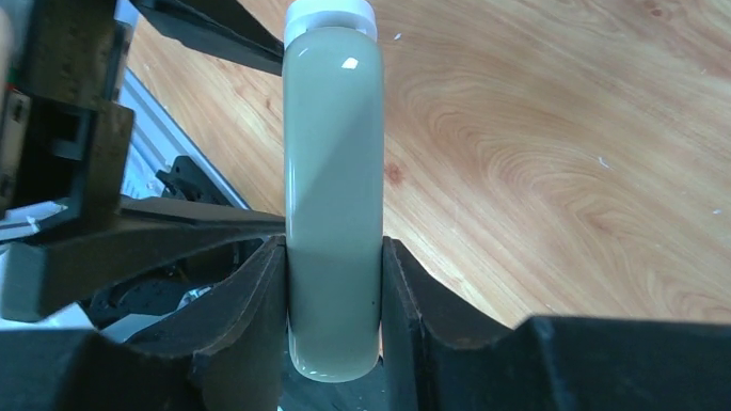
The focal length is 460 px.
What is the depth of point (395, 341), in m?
0.099
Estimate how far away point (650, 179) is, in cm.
22.6
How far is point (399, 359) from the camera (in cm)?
9.4
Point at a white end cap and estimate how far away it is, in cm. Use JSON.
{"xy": [329, 8], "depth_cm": 13.4}
